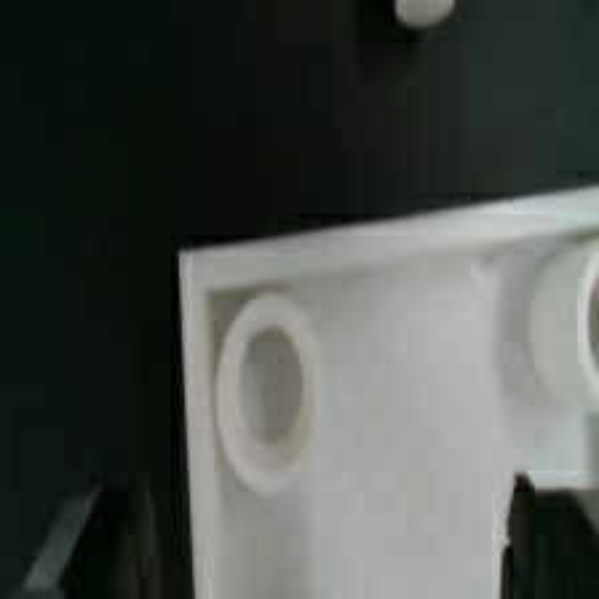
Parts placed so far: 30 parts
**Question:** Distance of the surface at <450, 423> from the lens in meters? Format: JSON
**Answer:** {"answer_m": 0.158}

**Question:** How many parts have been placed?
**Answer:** 30 parts have been placed so far.

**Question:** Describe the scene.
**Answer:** A white, shallow, tray-like object with raised edges sits on a dark surface, holding a white ring on the left and a white cylindrical piece at the right edge. A small pale object lies near the top, partly cut off. Dark gripper fingers show at the bottom left and bottom right.

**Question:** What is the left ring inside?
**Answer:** A white tray

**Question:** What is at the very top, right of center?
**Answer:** A small pale rounded object

